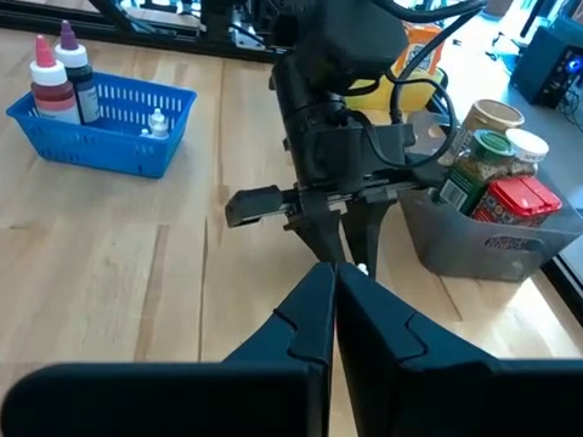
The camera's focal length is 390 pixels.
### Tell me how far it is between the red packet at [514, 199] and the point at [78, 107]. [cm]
44.8

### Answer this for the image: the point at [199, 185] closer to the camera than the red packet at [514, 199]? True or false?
False

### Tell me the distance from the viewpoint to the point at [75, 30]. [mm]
637

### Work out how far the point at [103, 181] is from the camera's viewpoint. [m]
0.409

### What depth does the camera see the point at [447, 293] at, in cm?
37.6

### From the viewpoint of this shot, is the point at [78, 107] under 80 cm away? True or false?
True

